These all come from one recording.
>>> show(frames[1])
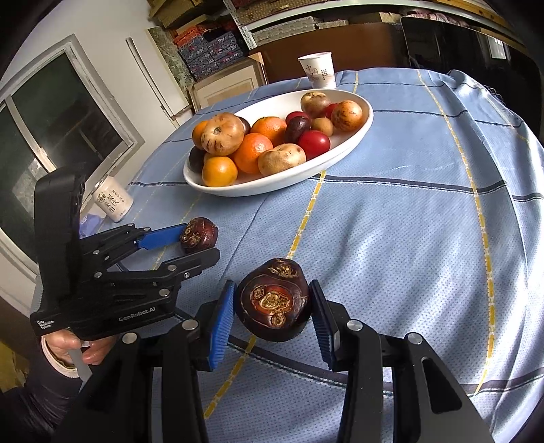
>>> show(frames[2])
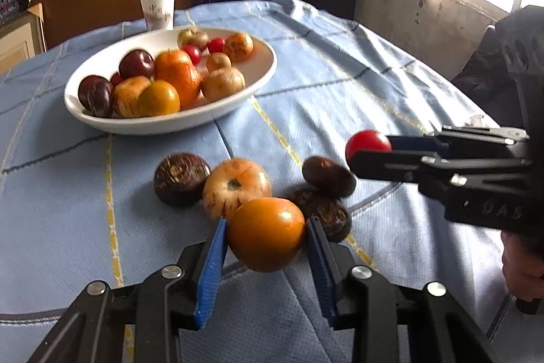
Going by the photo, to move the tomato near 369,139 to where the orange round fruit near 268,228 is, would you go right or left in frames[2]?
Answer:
left
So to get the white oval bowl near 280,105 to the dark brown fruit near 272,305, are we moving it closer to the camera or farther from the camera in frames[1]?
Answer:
closer
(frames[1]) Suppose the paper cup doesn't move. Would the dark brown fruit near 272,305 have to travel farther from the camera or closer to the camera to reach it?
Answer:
farther
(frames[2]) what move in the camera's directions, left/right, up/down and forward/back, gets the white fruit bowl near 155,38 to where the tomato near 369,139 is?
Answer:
right: 238 millimeters, then down: 178 millimeters, then back: 187 millimeters
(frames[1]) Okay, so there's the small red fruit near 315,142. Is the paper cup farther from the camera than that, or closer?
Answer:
farther
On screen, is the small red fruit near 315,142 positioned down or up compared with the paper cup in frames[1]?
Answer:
down
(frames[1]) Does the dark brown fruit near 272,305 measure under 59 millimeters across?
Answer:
yes
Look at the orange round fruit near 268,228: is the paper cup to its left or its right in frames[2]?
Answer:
left
